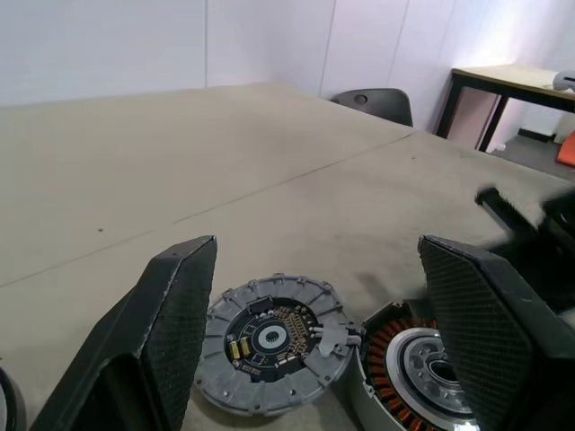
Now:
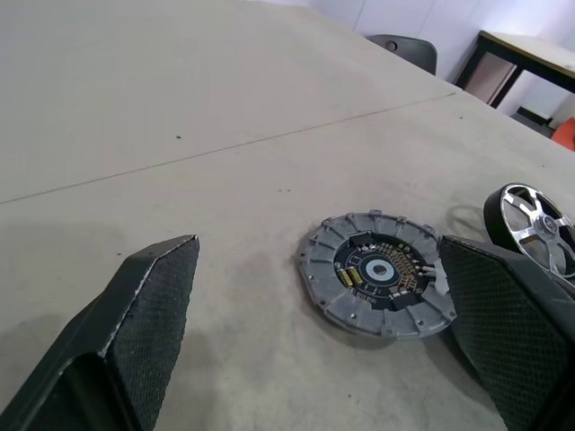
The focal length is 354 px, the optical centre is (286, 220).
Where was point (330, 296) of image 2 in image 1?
[210, 374]
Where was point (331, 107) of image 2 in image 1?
[272, 172]
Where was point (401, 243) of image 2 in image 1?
[298, 305]
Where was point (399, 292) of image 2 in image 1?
[286, 358]
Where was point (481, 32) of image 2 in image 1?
[453, 70]
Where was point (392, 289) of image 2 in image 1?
[279, 356]
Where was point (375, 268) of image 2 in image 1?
[268, 336]
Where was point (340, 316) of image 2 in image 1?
[216, 395]
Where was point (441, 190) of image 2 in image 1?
[376, 238]
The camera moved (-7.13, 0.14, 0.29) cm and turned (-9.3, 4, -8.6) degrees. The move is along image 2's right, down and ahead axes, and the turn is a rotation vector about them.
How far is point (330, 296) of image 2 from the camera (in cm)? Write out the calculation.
Match in image 1: (210, 374)
Lens distortion: small
With the camera's turn undone = (210, 374) rotated by (9.3, -4, 8.6) degrees = (171, 298)
Shift in x = 171 - 330 = -159 px
Pixels from centre = 171 - 286 = -115 px
Depth = (focal length · move right - pixels from centre · move ahead) / shift = (354 · (-7.13) - (-115) · 0.29) / (-159) = (-2524.02 - (-33.35)) / (-159) = -2490.67 / (-159) = 15.7 cm
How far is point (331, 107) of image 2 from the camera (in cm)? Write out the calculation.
Match in image 1: (272, 172)
Lens distortion: small
With the camera's turn undone = (272, 172) rotated by (9.3, -4, 8.6) degrees = (258, 108)
Shift in x = 258 - 331 = -73 px
Pixels from centre = 258 - 286 = -28 px
Depth = (focal length · move right - pixels from centre · move ahead) / shift = (354 · (-7.13) - (-28) · 0.29) / (-73) = (-2524.02 - (-8.12)) / (-73) = -2515.9 / (-73) = 34.5 cm
